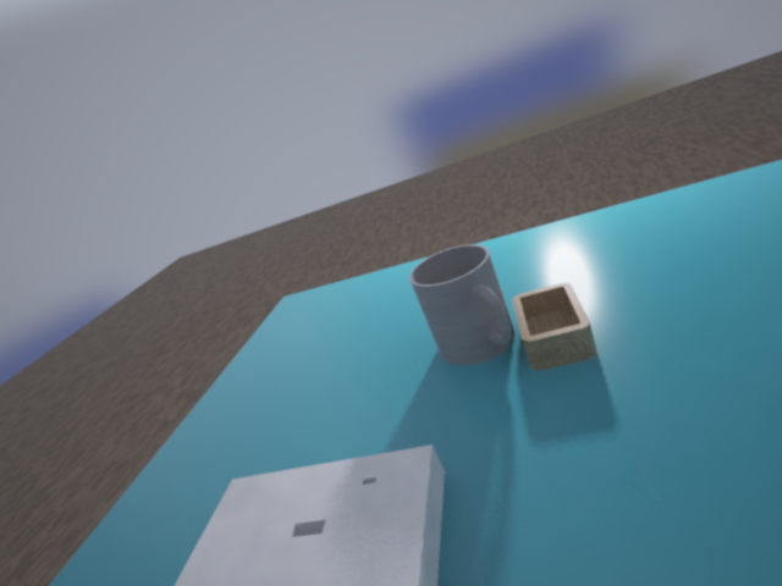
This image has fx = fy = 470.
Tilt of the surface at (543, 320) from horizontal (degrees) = 2
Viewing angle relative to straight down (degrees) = 67
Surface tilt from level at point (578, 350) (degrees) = 90
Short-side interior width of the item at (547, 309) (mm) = 47
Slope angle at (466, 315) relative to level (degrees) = 90
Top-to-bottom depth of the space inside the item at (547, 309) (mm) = 28
